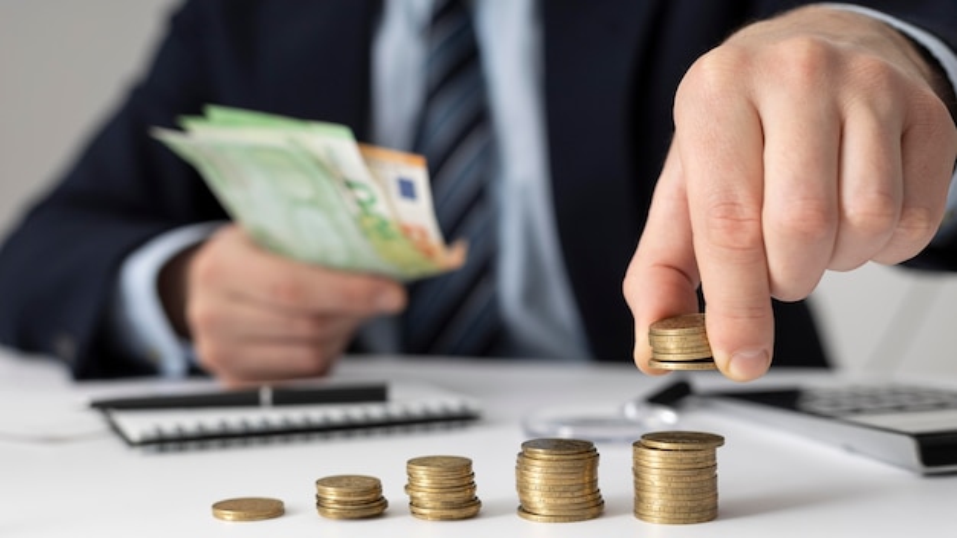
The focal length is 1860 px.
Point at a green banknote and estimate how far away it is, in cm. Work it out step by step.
Pixel: (315, 193)
Endpoints: (156, 129), (462, 260)
Apparent size = √((462 - 156)² + (260 - 129)²) = 333 px
True size ≈ 15.4 cm
Depth = focal length · true size / apparent size = 1860 · 15.4 / 333 = 86.0 cm
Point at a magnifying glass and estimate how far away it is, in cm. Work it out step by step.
Pixel: (610, 418)
Endpoints: (525, 430), (690, 393)
Apparent size = √((690 - 525)² + (430 - 393)²) = 169 px
True size ≈ 7.4 cm
Depth = focal length · true size / apparent size = 1860 · 7.4 / 169 = 81.4 cm
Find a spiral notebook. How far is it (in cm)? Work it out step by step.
Pixel: (282, 414)
Endpoints: (92, 405), (477, 405)
Apparent size = 477 - 92 = 385 px
True size ≈ 16.6 cm
Depth = focal length · true size / apparent size = 1860 · 16.6 / 385 = 80.2 cm
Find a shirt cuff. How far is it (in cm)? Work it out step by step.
Pixel: (147, 303)
Endpoints: (144, 361), (162, 234)
Apparent size = √((162 - 144)² + (361 - 234)²) = 128 px
True size ≈ 7.3 cm
Depth = focal length · true size / apparent size = 1860 · 7.3 / 128 = 106.1 cm
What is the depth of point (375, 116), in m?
1.148
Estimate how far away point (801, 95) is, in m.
0.599
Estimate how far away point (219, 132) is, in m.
0.840
